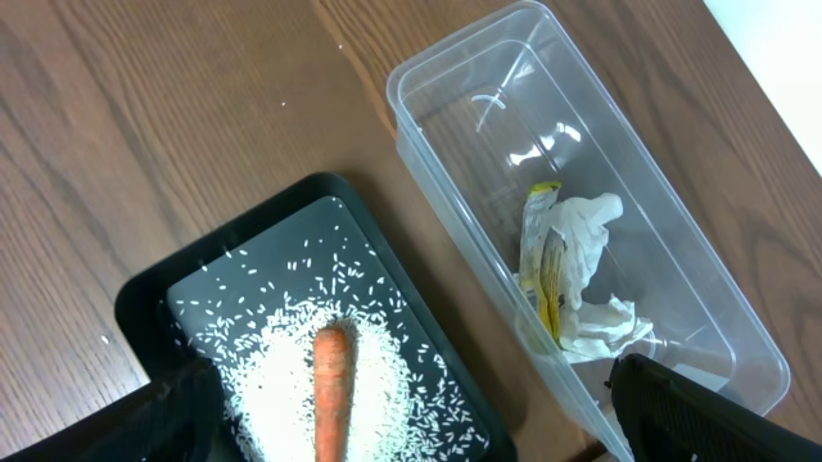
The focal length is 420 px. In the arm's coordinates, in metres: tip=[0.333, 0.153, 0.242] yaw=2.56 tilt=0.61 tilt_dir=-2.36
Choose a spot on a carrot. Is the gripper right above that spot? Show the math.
Carrot: pixel (332, 350)
Going straight down, the gripper lands at: (366, 315)
Offset right in the picture ≈ -0.027 m
Offset up in the picture ≈ -0.025 m
Picture right, in the arm's axes = (cos(yaw), sin(yaw)) = (cos(2.56), sin(2.56)) = (-0.836, 0.549)
Picture up, in the arm's axes = (-sin(yaw), cos(yaw)) = (-0.549, -0.836)
Move = offset right * picture right + offset up * picture up = -0.027 * (-0.836, 0.549) + (-0.025) * (-0.549, -0.836) = (0.036, 0.006) m
Target = tip + move = (0.333, 0.153) + (0.036, 0.006) = (0.369, 0.159) m
Length of the move = sqrt(0.036^2 + 0.006^2) = 0.036 m
Lined up (within 0.02 m)? 0.036 >= 0.02, so no
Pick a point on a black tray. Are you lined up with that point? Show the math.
Black tray: pixel (149, 318)
Going straight down, the gripper lands at: (366, 315)
Offset right in the picture ≈ -0.165 m
Offset up in the picture ≈ -0.003 m
Picture right, in the arm's axes = (cos(yaw), sin(yaw)) = (cos(2.56), sin(2.56)) = (-0.836, 0.549)
Picture up, in the arm's axes = (-sin(yaw), cos(yaw)) = (-0.549, -0.836)
Move = offset right * picture right + offset up * picture up = -0.165 * (-0.836, 0.549) + (-0.003) * (-0.549, -0.836) = (0.140, -0.088) m
Target = tip + move = (0.333, 0.153) + (0.140, -0.088) = (0.473, 0.065) m
Length of the move = sqrt(0.140^2 + (-0.088)^2) = 0.165 m
Lined up (within 0.02 m)? 0.165 >= 0.02, so no
